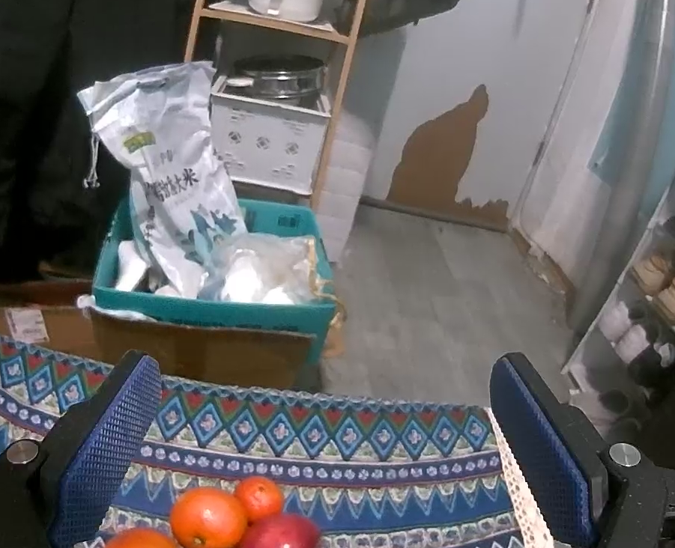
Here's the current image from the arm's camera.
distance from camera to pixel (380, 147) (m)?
About 1.68 m

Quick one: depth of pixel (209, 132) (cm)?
About 69 cm

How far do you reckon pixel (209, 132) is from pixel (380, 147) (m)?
About 1.09 m

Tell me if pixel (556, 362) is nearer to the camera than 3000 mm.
Yep

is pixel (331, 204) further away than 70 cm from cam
Yep

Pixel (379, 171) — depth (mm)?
About 1744 mm

